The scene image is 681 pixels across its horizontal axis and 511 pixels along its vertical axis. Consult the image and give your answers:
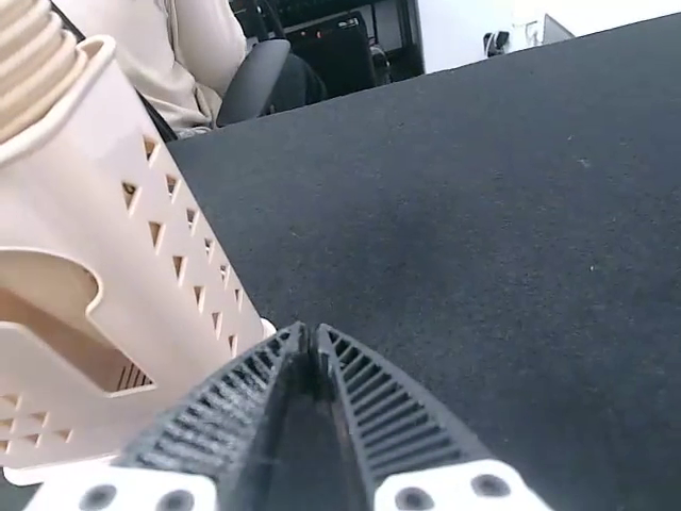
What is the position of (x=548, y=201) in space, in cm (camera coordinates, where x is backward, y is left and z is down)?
(-26.6, -11.7, -2.7)

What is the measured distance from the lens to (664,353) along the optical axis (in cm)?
19.7

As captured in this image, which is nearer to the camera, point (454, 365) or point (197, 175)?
point (454, 365)

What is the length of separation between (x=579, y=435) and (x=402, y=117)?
0.788 feet

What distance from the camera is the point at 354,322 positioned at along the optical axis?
0.251 m

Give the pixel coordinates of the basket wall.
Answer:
(117, 265)

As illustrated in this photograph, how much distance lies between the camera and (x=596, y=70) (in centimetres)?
32.1

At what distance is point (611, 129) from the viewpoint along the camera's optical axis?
11.23 inches

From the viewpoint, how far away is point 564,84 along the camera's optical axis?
0.321 m

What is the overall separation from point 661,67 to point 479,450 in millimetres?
325

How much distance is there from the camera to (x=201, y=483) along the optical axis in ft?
0.247

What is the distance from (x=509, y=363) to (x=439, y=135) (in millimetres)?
171

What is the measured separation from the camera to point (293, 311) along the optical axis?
26.7cm

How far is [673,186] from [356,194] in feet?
0.567

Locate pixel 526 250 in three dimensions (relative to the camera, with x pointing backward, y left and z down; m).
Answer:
(-0.250, -0.099, 0.000)

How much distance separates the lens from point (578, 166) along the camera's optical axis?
10.81 inches

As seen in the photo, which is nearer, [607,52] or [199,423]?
[199,423]

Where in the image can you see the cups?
(28, 52)

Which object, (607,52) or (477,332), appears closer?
(477,332)
